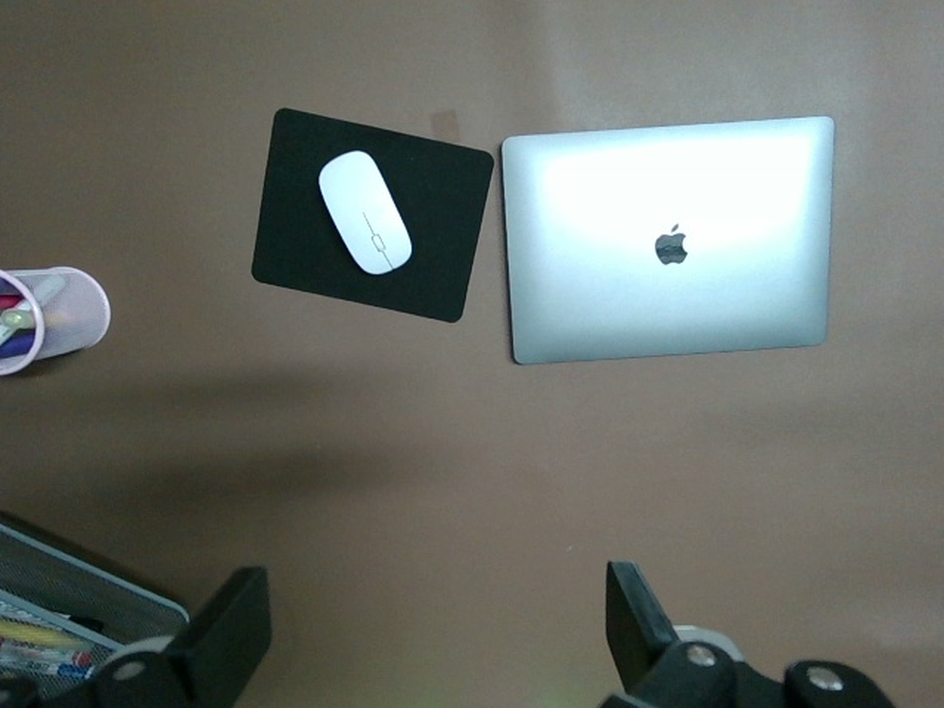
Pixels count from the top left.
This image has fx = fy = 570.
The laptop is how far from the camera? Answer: About 53.4 cm.
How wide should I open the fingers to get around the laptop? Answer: About 20.9 cm.
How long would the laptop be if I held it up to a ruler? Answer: About 30.2 cm.
